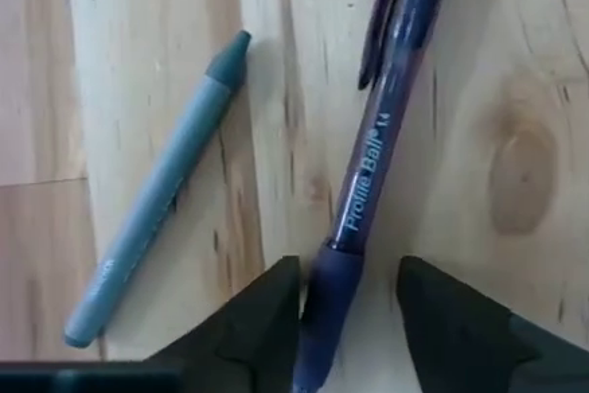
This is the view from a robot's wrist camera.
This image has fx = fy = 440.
**Question:** In the image seen by the wrist camera, must the arm shift upward or downward to aim at the dark purple pen? Answer in a sentence.
**Answer:** For the fingers to point right at the dark purple pen, the wrist-cam view says move up.

**Question:** What forward distance along the approach axis separates the fingertips from the dark purple pen? Answer in a sentence.
**Answer:** Projected onto the approach axis, the distance from the fingertips to the dark purple pen comes to 0.5 centimeters.

**Question:** How far does the grey-blue crayon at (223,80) sit from the gripper fingertips? Answer in a sentence.
**Answer:** Measured at the fingertips, my distance to the grey-blue crayon is 5.8 centimeters.

**Question:** Identify whether the dark purple pen is left or right of the gripper in the image. Answer in a sentence.
**Answer:** From the hand's current position, the dark purple pen is to the right.

